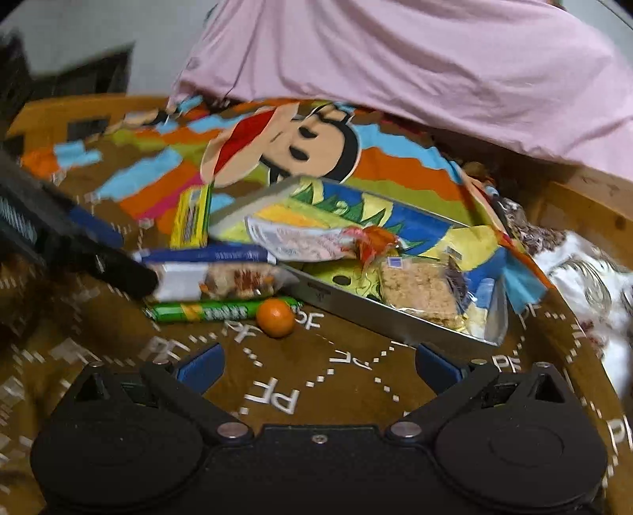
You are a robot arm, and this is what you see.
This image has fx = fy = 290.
(1) Quick check: how far is the pink sheet near (415,67) from the green candy roll near (222,311)? Roughly is fine.
Solution: Around 71 cm, point to point.
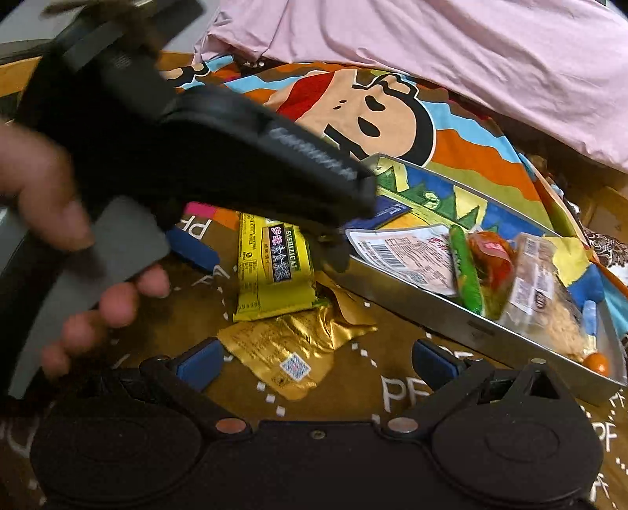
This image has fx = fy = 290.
(2) Quick check: how far is the white packet near (408,255) from the cartoon blanket near (471,130)? Roughly is fine.
Solution: Around 37 cm, point to point.
